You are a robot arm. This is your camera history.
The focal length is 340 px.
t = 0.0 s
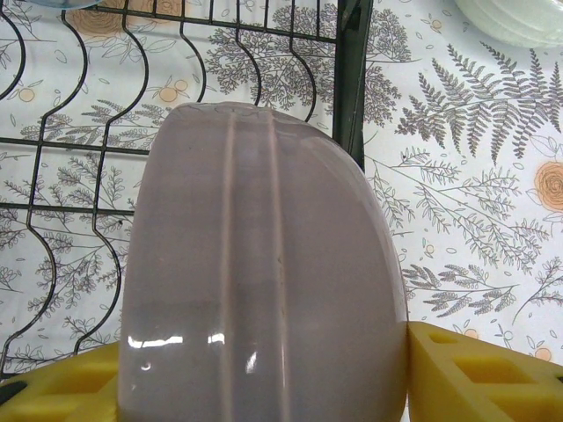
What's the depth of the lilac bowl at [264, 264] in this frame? Approximately 6.5 centimetres.
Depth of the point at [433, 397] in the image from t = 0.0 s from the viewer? About 7.6 centimetres from the camera.
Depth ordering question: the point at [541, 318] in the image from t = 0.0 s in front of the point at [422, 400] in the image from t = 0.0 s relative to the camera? No.
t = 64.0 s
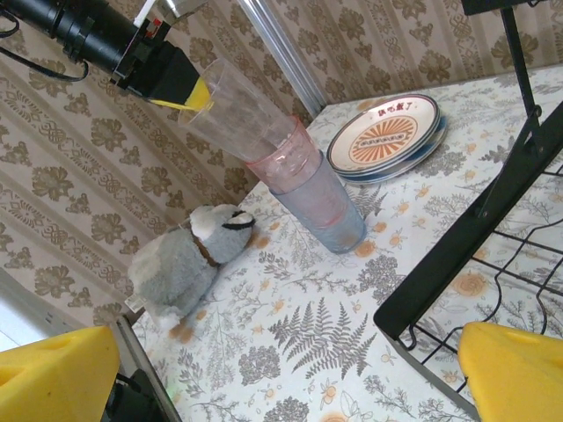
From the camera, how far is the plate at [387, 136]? 59.4 centimetres from the camera.
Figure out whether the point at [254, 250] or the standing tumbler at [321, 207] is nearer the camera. The nearer one is the standing tumbler at [321, 207].
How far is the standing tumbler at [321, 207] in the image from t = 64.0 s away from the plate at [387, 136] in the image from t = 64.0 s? Estimated: 24.7 centimetres.
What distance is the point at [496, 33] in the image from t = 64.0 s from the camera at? About 55.9 centimetres from the camera.
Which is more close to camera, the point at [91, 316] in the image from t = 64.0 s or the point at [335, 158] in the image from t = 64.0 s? The point at [335, 158] in the image from t = 64.0 s, I think.
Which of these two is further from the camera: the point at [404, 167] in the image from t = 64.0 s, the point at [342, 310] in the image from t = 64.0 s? The point at [404, 167] in the image from t = 64.0 s is more distant.
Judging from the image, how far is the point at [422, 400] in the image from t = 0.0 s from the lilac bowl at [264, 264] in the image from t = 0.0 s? My estimate is 5.3 centimetres.
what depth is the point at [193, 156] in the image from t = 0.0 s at Around 7.3 centimetres.
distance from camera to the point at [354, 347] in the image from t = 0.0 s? The camera is 6.8 centimetres from the point at [354, 347] in the image from t = 0.0 s.
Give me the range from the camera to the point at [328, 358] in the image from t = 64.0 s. About 38.8 centimetres from the camera.
